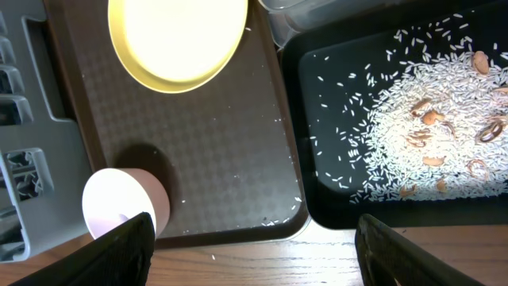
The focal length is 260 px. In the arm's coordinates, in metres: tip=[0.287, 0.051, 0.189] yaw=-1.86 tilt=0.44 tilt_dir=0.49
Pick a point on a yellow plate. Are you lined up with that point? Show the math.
Yellow plate: at (177, 36)
Spot straight below the gripper: (310, 154)
Gap right in the image: about -0.162 m
Gap up in the image: about 0.137 m
Image right, in the arm's axes = (cos(yaw), sin(yaw)) = (cos(-1.86), sin(-1.86)) = (-0.285, -0.958)
Image up, in the arm's axes = (-sin(yaw), cos(yaw)) = (0.958, -0.285)
Move = gap right * image right + gap up * image up = -0.162 * (-0.285, -0.958) + 0.137 * (0.958, -0.285) = (0.177, 0.116) m
Goal = tip + move = (0.287, 0.051) + (0.177, 0.116) = (0.464, 0.167) m
Distance to move = sqrt(0.177^2 + 0.116^2) = 0.212 m
Lined up (within 0.02 m)? 0.212 >= 0.02, so no
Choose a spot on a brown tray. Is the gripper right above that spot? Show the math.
Brown tray: at (207, 136)
Spot straight below the gripper: (310, 154)
Gap right in the image: about -0.124 m
Gap up in the image: about 0.015 m
Image right, in the arm's axes = (cos(yaw), sin(yaw)) = (cos(-1.86), sin(-1.86)) = (-0.285, -0.958)
Image up, in the arm's axes = (-sin(yaw), cos(yaw)) = (0.958, -0.285)
Move = gap right * image right + gap up * image up = -0.124 * (-0.285, -0.958) + 0.015 * (0.958, -0.285) = (0.050, 0.115) m
Goal = tip + move = (0.287, 0.051) + (0.050, 0.115) = (0.337, 0.166) m
Distance to move = sqrt(0.050^2 + 0.115^2) = 0.125 m
Lined up (within 0.02 m)? 0.125 >= 0.02, so no
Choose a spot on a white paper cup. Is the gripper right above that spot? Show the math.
White paper cup: at (124, 193)
Spot straight below the gripper: (310, 154)
Gap right in the image: about -0.253 m
Gap up in the image: about -0.069 m
Image right, in the arm's axes = (cos(yaw), sin(yaw)) = (cos(-1.86), sin(-1.86)) = (-0.285, -0.958)
Image up, in the arm's axes = (-sin(yaw), cos(yaw)) = (0.958, -0.285)
Move = gap right * image right + gap up * image up = -0.253 * (-0.285, -0.958) + (-0.069) * (0.958, -0.285) = (0.006, 0.262) m
Goal = tip + move = (0.287, 0.051) + (0.006, 0.262) = (0.293, 0.313) m
Distance to move = sqrt(0.006^2 + 0.262^2) = 0.262 m
Lined up (within 0.02 m)? 0.262 >= 0.02, so no
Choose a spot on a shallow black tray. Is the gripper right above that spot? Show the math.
Shallow black tray: at (355, 40)
Spot straight below the gripper: (310, 154)
Gap right in the image: about 0.041 m
Gap up in the image: about 0.115 m
Image right, in the arm's axes = (cos(yaw), sin(yaw)) = (cos(-1.86), sin(-1.86)) = (-0.285, -0.958)
Image up, in the arm's axes = (-sin(yaw), cos(yaw)) = (0.958, -0.285)
Move = gap right * image right + gap up * image up = 0.041 * (-0.285, -0.958) + 0.115 * (0.958, -0.285) = (0.098, -0.072) m
Goal = tip + move = (0.287, 0.051) + (0.098, -0.072) = (0.385, -0.021) m
Distance to move = sqrt(0.098^2 + (-0.072)^2) = 0.122 m
Lined up (within 0.02 m)? 0.122 >= 0.02, so no
